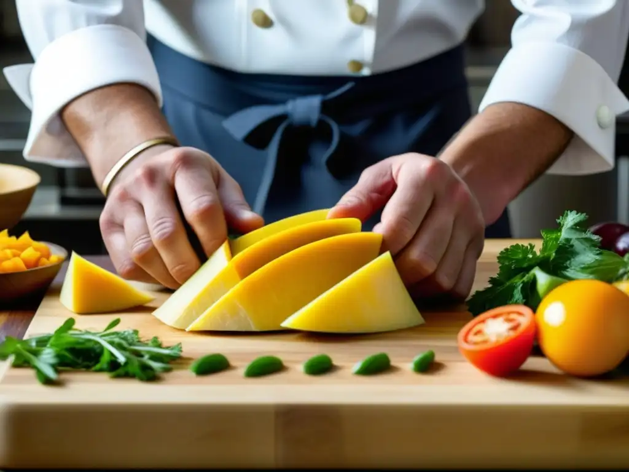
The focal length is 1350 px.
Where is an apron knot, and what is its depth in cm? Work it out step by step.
Pixel: (279, 127)
Opposite edges: (234, 137), (354, 85)
Size in the image = sqrt((354 - 234)^2 + (137 - 85)^2) = 131 px
Physical size: about 12.9 cm
Depth = focal length * physical size / size in the image = 1350 * 12.9 / 131 = 132.9 cm
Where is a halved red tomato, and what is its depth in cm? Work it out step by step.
Pixel: (499, 339)
Opposite edges: (465, 357), (534, 319)
Size in the image = sqrt((534 - 465)^2 + (357 - 319)^2) = 79 px
Physical size: about 5.8 cm
Depth = focal length * physical size / size in the image = 1350 * 5.8 / 79 = 99.1 cm
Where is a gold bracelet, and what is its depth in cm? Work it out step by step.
Pixel: (131, 157)
Opposite edges: (101, 185), (169, 136)
Size in the image = sqrt((169 - 101)^2 + (185 - 136)^2) = 84 px
Physical size: about 7.6 cm
Depth = focal length * physical size / size in the image = 1350 * 7.6 / 84 = 122.1 cm
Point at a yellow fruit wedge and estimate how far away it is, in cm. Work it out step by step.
Pixel: (245, 263)
Opposite edges: (155, 314), (359, 219)
Size in the image = sqrt((359 - 155)^2 + (314 - 219)^2) = 225 px
Physical size: about 18.6 cm
Depth = focal length * physical size / size in the image = 1350 * 18.6 / 225 = 111.6 cm
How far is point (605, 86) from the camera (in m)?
1.336
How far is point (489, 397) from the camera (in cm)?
93.9
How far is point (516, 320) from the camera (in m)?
1.001
